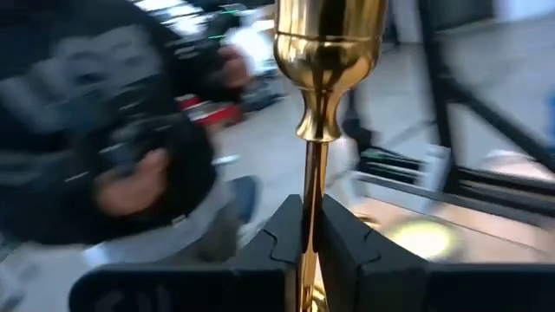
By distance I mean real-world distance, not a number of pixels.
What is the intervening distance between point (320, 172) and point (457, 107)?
51.5cm

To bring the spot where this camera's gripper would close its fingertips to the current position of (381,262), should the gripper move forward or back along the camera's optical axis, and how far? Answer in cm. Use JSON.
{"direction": "back", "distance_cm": 5.2}

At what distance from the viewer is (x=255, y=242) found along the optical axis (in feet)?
0.218

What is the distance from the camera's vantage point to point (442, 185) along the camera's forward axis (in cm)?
53.8

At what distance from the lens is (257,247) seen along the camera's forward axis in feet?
0.210

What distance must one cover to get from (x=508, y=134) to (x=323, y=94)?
489mm

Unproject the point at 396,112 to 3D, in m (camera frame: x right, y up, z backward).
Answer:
(1.412, 0.539, -3.346)

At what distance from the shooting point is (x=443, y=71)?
462 millimetres

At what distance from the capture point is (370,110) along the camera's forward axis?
372.7 centimetres

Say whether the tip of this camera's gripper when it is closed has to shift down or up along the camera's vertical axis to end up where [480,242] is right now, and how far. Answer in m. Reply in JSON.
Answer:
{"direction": "down", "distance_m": 0.064}

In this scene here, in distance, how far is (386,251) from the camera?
62mm

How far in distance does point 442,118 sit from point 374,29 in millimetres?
509

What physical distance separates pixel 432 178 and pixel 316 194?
0.526 m

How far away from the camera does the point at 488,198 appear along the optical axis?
49.6 centimetres

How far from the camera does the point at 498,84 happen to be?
3.018 metres

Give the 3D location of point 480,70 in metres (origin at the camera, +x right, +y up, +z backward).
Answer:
(2.589, 1.111, -3.550)

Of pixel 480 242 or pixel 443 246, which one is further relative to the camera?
pixel 480 242

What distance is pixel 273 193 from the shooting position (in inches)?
94.29

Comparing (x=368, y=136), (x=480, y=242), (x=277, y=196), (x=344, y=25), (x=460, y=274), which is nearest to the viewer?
(x=460, y=274)

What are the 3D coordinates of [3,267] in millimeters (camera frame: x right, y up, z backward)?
(-2757, -1101, -2774)

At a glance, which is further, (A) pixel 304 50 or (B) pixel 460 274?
(A) pixel 304 50

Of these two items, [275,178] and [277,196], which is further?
[275,178]

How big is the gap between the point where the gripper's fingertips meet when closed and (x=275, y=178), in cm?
252.9

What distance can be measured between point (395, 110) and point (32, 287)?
4.016 meters

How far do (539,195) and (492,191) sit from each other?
62mm

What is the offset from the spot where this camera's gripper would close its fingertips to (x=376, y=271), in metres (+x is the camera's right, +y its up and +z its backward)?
(0.008, -0.003, 0.058)

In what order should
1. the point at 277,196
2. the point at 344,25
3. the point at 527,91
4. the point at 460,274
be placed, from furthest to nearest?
1. the point at 527,91
2. the point at 277,196
3. the point at 344,25
4. the point at 460,274
